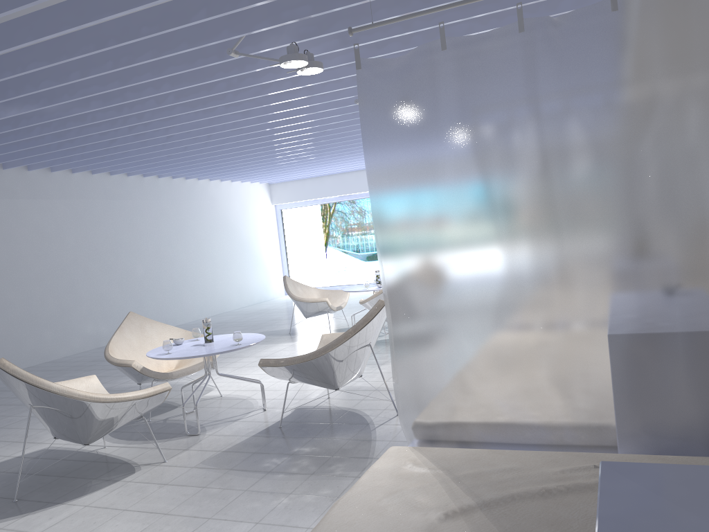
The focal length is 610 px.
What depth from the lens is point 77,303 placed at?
840 centimetres

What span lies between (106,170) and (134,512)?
678cm

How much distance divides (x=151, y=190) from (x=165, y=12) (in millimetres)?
6837

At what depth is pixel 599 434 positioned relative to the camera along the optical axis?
6.90 feet

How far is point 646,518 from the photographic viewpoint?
0.88 metres

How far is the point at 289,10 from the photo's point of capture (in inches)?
139

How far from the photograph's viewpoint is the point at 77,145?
21.6ft

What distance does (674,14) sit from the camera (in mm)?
1931

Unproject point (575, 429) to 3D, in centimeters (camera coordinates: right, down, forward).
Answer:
(77, 57, 214)

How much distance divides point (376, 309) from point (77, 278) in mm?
6014

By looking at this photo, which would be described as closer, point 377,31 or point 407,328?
point 407,328

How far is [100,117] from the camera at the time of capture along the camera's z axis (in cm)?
551

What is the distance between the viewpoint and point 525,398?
2243 mm

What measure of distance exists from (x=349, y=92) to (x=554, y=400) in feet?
13.6

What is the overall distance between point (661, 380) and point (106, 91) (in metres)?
4.19

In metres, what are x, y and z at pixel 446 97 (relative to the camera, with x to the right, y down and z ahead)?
(0.34, -0.62, 2.25)

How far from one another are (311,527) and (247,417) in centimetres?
184

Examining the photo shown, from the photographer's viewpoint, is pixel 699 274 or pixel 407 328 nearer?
pixel 699 274

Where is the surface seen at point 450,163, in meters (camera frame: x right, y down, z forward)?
(0.35, -0.38, 2.26)

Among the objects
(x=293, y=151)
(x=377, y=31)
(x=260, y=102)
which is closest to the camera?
(x=377, y=31)

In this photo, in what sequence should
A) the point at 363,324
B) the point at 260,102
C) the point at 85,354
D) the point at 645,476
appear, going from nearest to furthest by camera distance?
1. the point at 645,476
2. the point at 363,324
3. the point at 260,102
4. the point at 85,354

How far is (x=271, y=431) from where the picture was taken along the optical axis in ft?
12.9

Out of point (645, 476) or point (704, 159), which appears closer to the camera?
point (645, 476)
